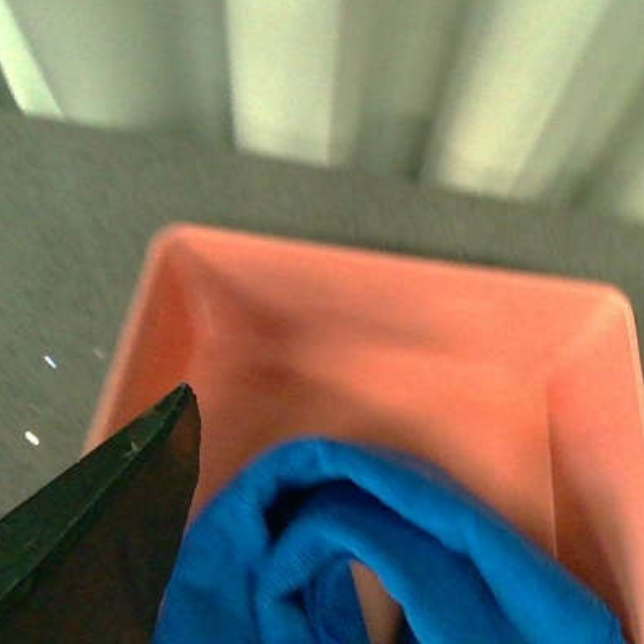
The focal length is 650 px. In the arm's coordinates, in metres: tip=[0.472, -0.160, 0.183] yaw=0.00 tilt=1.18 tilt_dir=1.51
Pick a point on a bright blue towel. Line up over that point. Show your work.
Bright blue towel: pixel (372, 545)
Where the gripper would land: (337, 626)
Error right in the image ≈ 0.010 m
Error up in the image ≈ 0.024 m
Image right, in the arm's axes = (cos(yaw), sin(yaw)) = (cos(0.00), sin(0.00)) = (1.000, 0.000)
Image up, in the arm's axes = (-sin(yaw), cos(yaw)) = (0.000, 1.000)
Move = error right × image right + error up × image up = 0.010 × (1.000, 0.000) + 0.024 × (0.000, 1.000) = (0.010, 0.024) m
New position = tip + move = (0.472, -0.160) + (0.010, 0.024) = (0.482, -0.136) m
Length of the move = √(0.010² + 0.024²) = 0.026 m
Lined up before the move (within 0.02 m)? 0.026 ≥ 0.02, so no
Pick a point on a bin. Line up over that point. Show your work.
Bin: pixel (420, 336)
Where the gripper would land: (337, 626)
Error right in the image ≈ 0.042 m
Error up in the image ≈ 0.161 m
Image right, in the arm's axes = (cos(yaw), sin(yaw)) = (cos(0.00), sin(0.00)) = (1.000, 0.000)
Image up, in the arm's axes = (-sin(yaw), cos(yaw)) = (0.000, 1.000)
Move = error right × image right + error up × image up = 0.042 × (1.000, 0.000) + 0.161 × (0.000, 1.000) = (0.042, 0.161) m
New position = tip + move = (0.472, -0.160) + (0.042, 0.161) = (0.514, 0.001) m
Length of the move = √(0.042² + 0.161²) = 0.166 m
Lined up before the move (within 0.02 m)? 0.166 ≥ 0.02, so no
